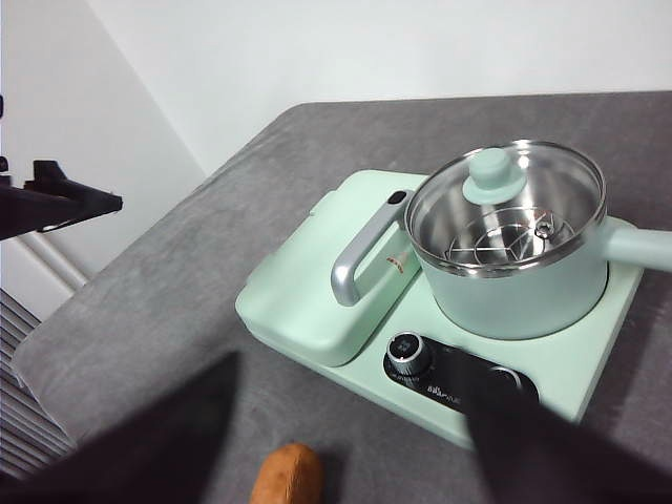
### Determine the distance from the spot at pixel (286,113) to the spot at pixel (432,373). Give it in centimeters. Return JSON.
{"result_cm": 84.8}

### How distant is the spot at pixel (375,320) from the spot at pixel (129,306)? Give it in centimeters. Return JSON.
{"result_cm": 48.5}

### Depth check: which is nearer the camera, the spot at pixel (286,113) or the spot at pixel (389,443)? Return JSON.
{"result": "spot at pixel (389,443)"}

### Say the depth of the spot at pixel (375,320). Give it in centimeters. Return JSON.
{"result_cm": 45.0}

### The spot at pixel (432,373) or the spot at pixel (12,275), farther from camera? Return JSON.
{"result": "spot at pixel (12,275)"}

### Distance of the spot at pixel (202,56) from the lens? Give it in centimeters. Return JSON.
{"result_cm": 122.5}

